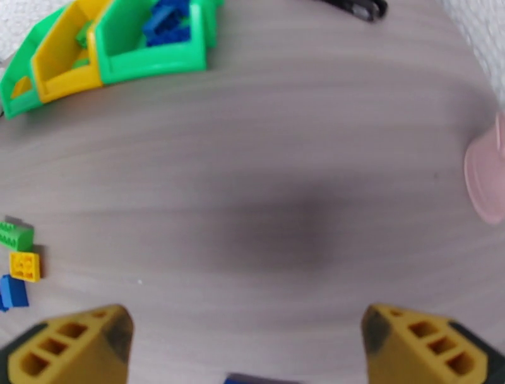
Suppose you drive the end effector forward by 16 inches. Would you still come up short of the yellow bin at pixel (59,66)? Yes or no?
no
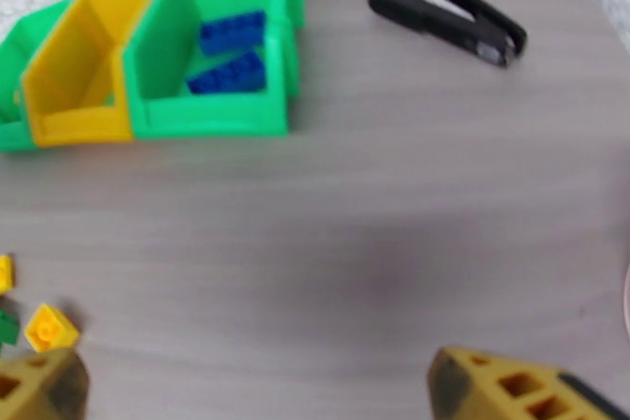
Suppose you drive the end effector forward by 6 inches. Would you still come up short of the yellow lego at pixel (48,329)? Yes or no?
no
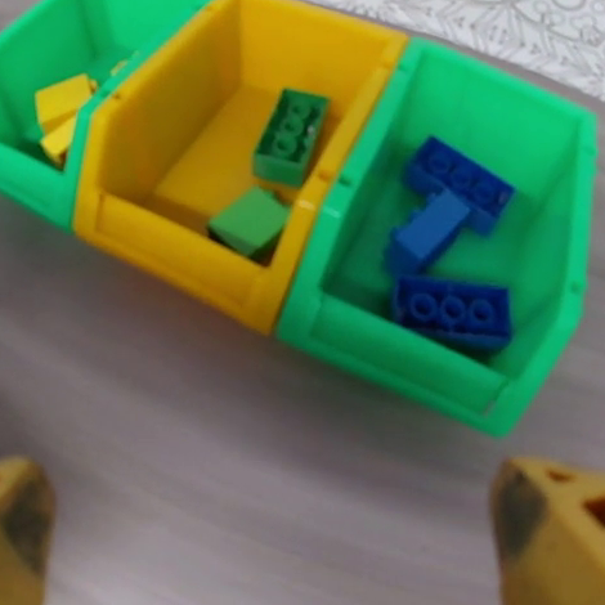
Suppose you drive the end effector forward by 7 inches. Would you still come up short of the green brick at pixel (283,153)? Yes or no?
yes
